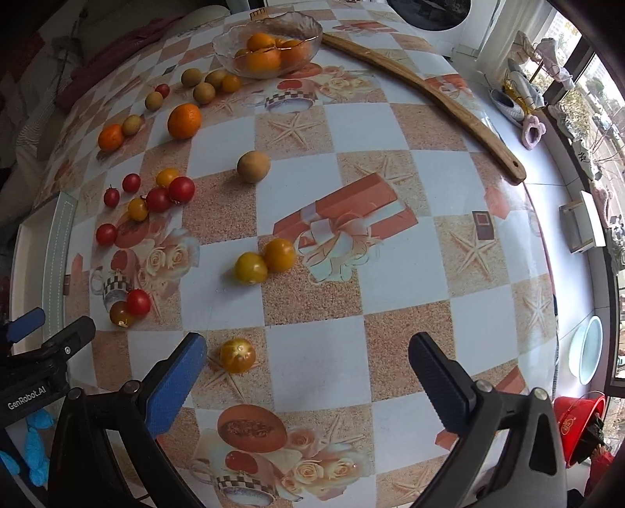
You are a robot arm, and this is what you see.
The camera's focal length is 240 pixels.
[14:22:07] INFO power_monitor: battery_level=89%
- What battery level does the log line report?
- The log line reports a battery level of 89%.
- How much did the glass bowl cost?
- Can't tell from the photo.
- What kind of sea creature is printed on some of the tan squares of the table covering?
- Starfish
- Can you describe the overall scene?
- A table with a patterned covering has small tomatoes, orange fruits and brownish round items scattered over it, with a glass bowl of orange fruit at the far end. A long curved wooden piece lies along one edge, and black gripper parts reach in from the bottom. Windows and a red bucket are on the right.
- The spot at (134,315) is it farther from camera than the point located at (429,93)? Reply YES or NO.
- NO
